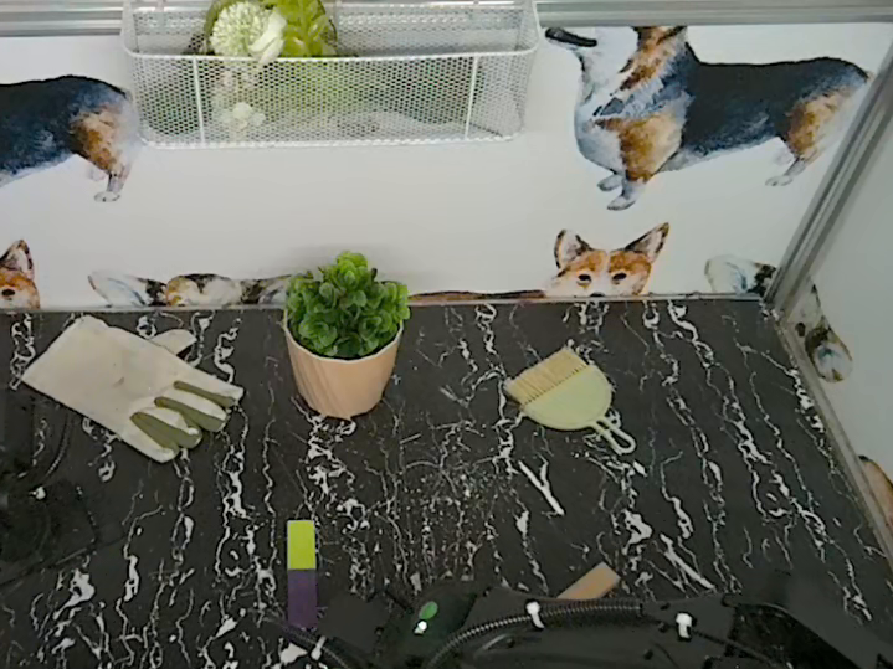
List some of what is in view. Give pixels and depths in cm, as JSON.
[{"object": "potted green plant", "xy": [344, 323], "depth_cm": 103.6}, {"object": "green dustpan brush", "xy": [570, 392], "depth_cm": 114.5}]
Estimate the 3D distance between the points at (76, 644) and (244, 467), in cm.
26.9
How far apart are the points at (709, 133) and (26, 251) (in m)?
0.85
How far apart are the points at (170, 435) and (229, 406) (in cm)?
8.1
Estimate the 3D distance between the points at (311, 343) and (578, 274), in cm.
43.6
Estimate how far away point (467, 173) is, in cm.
112.4
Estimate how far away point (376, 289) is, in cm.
103.9
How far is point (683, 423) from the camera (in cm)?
112.1
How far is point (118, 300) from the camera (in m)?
1.27
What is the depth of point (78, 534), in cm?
79.6
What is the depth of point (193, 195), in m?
1.15
